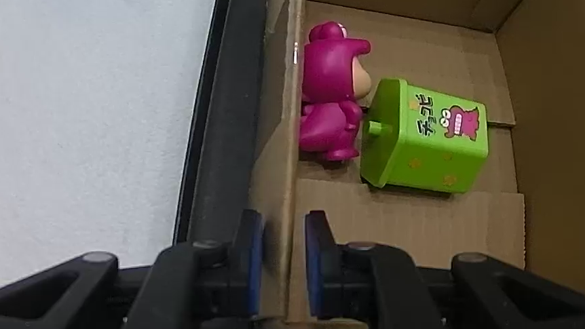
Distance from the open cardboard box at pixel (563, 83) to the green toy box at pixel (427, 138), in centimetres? 8.5
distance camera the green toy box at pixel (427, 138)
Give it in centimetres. 21.1
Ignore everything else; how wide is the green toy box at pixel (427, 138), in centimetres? 5.9
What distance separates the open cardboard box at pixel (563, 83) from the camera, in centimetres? 22.8
